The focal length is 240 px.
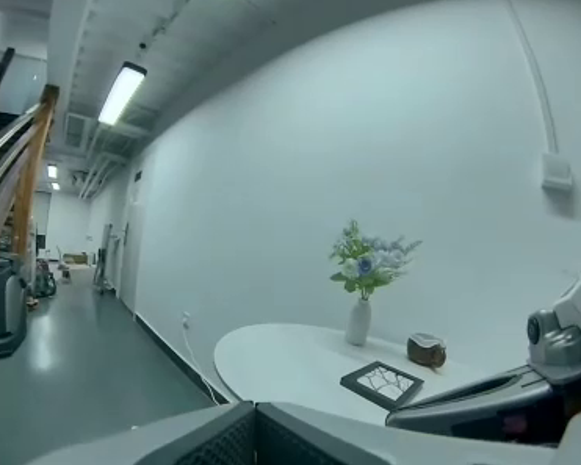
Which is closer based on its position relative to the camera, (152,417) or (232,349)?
(232,349)

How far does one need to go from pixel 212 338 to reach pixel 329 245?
915 mm

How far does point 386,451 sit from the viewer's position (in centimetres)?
5.1

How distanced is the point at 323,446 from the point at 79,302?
137.70 inches

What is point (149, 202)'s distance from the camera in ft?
7.564

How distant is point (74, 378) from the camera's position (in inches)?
35.90

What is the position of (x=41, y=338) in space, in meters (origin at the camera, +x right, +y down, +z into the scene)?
(-2.017, 0.759, 1.148)

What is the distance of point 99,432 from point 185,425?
131.3 cm

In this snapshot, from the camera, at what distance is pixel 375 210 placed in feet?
2.785

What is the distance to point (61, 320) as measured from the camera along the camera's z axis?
159.6 cm

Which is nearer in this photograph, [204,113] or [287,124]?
[287,124]

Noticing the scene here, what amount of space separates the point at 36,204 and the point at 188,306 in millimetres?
4233

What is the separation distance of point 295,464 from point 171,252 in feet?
6.442

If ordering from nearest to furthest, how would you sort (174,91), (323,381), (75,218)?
(323,381)
(174,91)
(75,218)

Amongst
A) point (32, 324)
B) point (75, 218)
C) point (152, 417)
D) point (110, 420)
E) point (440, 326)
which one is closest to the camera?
point (440, 326)

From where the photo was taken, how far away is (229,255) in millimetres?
1292

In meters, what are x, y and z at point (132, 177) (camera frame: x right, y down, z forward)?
(-2.206, -0.889, 2.985)

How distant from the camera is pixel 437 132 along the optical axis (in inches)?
30.02

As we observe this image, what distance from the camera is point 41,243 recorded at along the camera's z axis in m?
2.772

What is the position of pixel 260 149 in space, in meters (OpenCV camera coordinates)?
(-0.152, -0.456, 1.297)

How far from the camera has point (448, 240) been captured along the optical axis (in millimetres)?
681

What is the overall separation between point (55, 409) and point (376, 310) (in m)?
1.612

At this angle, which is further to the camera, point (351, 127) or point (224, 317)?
point (224, 317)
